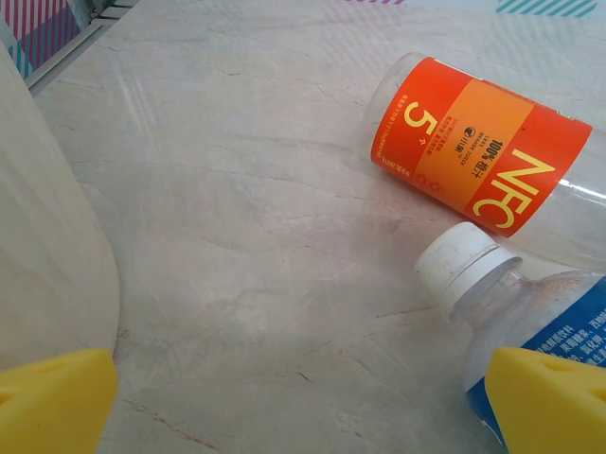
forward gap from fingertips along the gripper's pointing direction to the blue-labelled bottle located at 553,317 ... 1.1cm.
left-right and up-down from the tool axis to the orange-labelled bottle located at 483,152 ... 7.6cm right, then 3.3cm up.
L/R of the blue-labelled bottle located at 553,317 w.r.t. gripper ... Right.
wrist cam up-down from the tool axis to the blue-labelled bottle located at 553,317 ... 0.7cm up.
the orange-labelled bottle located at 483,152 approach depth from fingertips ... 8.3cm.
